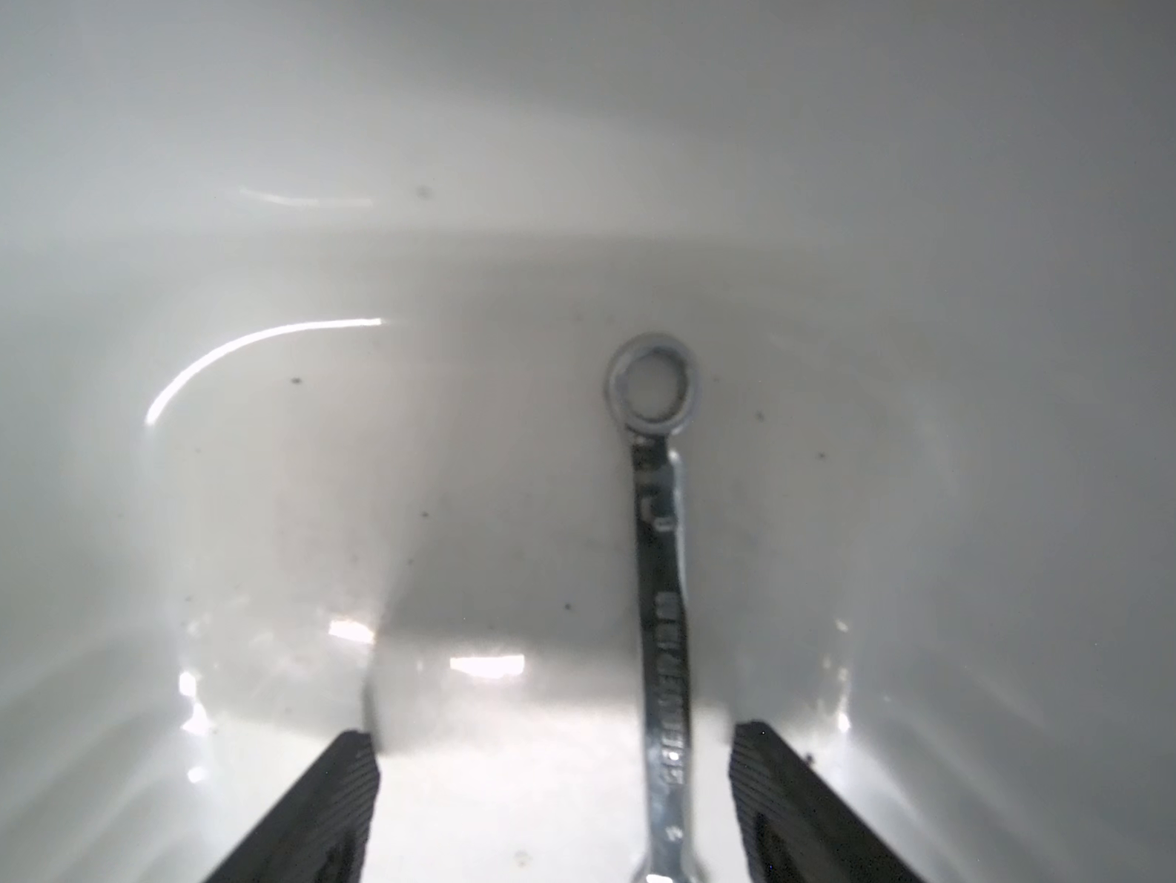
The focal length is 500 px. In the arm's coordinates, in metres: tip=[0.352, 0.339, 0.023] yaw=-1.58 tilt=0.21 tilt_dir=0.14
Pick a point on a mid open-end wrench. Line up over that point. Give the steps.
Mid open-end wrench: at (669, 746)
Spot straight below the gripper: (541, 725)
Offset right in the picture: about 0.025 m
Offset up in the picture: about -0.005 m
Picture right, in the arm's axes = (cos(yaw), sin(yaw)) = (cos(-1.58), sin(-1.58)) = (-0.009, -1.000)
Picture up, in the arm's axes = (-sin(yaw), cos(yaw)) = (1.000, -0.009)
Move = offset right * picture right + offset up * picture up = 0.025 * (-0.009, -1.000) + (-0.005) * (1.000, -0.009) = (-0.005, -0.025) m
New position = tip + move = (0.352, 0.339) + (-0.005, -0.025) = (0.347, 0.314) m
Distance to move = sqrt((-0.005)^2 + (-0.025)^2) = 0.025 m
Already lined up (within 0.02 m)? 0.025 >= 0.02, so no
